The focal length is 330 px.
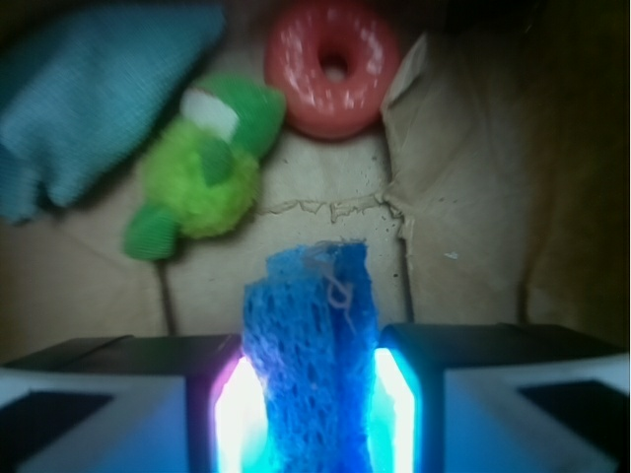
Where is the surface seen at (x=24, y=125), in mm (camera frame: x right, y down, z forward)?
(-100, -42, 109)

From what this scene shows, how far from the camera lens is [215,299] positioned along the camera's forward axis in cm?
14.2

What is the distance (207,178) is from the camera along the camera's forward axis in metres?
0.112

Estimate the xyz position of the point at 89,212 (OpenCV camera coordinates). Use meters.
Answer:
(-0.093, -0.013, 0.139)

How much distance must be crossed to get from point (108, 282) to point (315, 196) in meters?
0.098

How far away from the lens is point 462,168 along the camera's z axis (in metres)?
0.146

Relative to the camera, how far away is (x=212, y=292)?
142mm

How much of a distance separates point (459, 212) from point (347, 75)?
78 millimetres

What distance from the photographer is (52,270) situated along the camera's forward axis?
13.7 cm

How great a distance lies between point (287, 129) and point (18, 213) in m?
0.122

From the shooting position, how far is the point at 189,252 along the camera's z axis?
0.142m

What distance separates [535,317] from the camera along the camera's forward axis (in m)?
0.143

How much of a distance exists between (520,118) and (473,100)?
2.3 centimetres

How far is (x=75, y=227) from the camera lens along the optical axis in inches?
5.45

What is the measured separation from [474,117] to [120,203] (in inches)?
6.40

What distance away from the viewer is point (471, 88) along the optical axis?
14.2 centimetres

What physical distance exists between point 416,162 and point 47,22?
156 millimetres

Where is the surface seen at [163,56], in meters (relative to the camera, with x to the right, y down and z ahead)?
(-0.054, -0.072, 0.123)
